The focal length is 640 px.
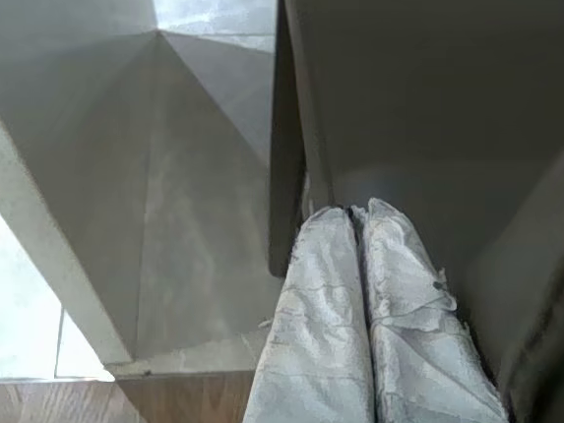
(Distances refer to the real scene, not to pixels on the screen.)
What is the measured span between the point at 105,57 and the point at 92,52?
66 mm

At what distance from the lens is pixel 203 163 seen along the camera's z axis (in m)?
1.018

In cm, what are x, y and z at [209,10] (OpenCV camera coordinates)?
(-13.2, -36.8, 120.9)

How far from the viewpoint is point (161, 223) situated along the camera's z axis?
955 mm

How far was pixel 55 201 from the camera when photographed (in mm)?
536

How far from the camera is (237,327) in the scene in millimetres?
868

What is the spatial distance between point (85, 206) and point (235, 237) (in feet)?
1.126

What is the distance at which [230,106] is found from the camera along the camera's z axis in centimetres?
108.3

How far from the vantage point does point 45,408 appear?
804 mm

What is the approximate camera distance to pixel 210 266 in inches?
36.17

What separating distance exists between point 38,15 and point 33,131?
0.329 feet

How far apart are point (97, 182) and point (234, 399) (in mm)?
331

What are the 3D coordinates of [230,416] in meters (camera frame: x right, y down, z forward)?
(-0.065, 0.265, 0.807)

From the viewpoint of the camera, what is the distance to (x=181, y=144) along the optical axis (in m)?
1.038

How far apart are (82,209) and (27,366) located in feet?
1.079

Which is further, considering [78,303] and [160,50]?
[160,50]

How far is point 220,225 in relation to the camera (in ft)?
3.139

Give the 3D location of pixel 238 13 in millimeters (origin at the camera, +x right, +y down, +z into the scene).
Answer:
(-77, -363, 1208)

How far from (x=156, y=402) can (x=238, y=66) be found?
1.967ft
